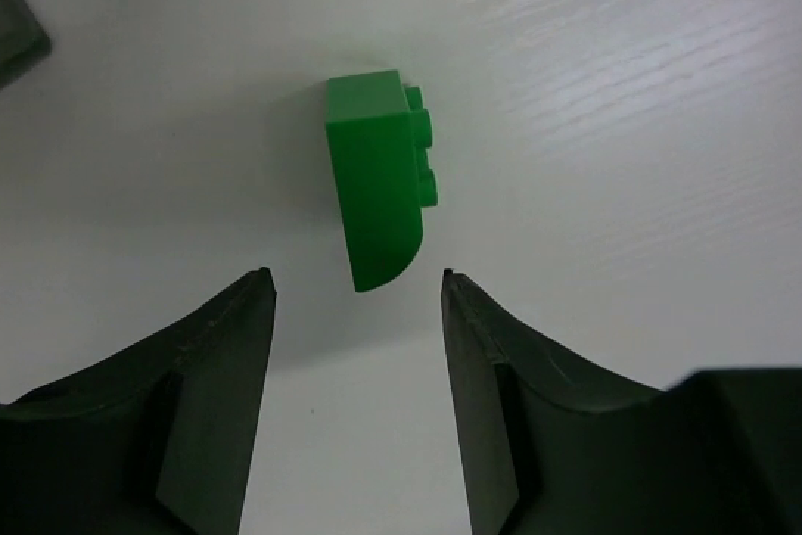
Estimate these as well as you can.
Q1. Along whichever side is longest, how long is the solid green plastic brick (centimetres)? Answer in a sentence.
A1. Tip to tip, the solid green plastic brick measures about 4.9 centimetres.

